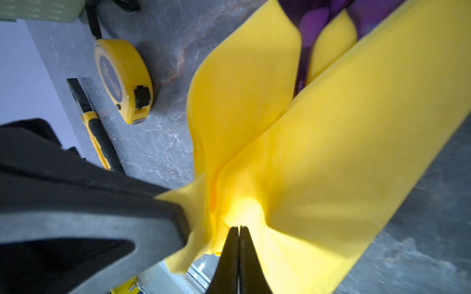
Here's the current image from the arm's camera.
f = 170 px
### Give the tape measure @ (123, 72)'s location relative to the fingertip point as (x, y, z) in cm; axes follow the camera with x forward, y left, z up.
[3.0, 8.5, 9.9]

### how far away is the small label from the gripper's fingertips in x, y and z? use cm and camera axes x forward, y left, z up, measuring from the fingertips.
[4.1, 10.5, 10.2]

